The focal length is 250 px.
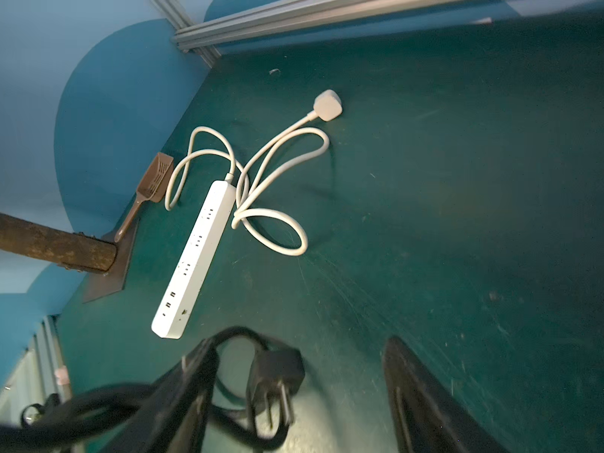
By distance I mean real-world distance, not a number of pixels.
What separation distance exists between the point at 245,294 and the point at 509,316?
0.269 metres

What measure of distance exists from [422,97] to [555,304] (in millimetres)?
234

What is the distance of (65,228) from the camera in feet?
1.839

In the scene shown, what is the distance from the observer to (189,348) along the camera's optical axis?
348 millimetres

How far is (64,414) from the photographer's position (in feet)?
0.344

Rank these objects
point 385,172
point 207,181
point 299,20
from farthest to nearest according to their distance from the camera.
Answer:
point 207,181 > point 299,20 > point 385,172

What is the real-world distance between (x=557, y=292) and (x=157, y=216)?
22.97 inches

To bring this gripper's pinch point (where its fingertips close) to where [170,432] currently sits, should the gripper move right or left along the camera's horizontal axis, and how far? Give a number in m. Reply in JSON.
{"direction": "left", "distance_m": 0.034}

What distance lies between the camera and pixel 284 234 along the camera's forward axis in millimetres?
338

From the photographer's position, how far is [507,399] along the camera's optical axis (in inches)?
7.54

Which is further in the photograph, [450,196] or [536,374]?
[450,196]

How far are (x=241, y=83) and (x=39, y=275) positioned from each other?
60.8cm

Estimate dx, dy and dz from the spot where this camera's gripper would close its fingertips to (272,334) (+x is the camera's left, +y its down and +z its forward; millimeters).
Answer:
(32, 69, 199)

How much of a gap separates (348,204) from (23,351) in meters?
0.813

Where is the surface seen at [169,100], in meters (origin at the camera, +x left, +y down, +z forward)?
(0.344, -0.305, 0.632)

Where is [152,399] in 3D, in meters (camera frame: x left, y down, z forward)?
(0.042, 0.046, 0.073)

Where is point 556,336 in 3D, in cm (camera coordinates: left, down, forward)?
(-18.0, 7.3, 19.0)

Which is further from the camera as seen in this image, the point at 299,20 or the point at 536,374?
the point at 299,20

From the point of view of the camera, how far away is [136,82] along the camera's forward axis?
0.572m

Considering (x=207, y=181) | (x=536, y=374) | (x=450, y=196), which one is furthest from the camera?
(x=207, y=181)

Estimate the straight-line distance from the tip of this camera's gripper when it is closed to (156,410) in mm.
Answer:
46

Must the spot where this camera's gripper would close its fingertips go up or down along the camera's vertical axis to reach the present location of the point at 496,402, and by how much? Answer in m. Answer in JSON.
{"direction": "down", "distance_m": 0.072}

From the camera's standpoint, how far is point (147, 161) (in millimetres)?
634

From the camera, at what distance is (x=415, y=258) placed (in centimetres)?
25.1

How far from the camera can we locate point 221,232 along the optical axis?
0.397m

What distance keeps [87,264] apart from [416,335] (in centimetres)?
57.4

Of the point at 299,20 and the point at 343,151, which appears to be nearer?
the point at 343,151
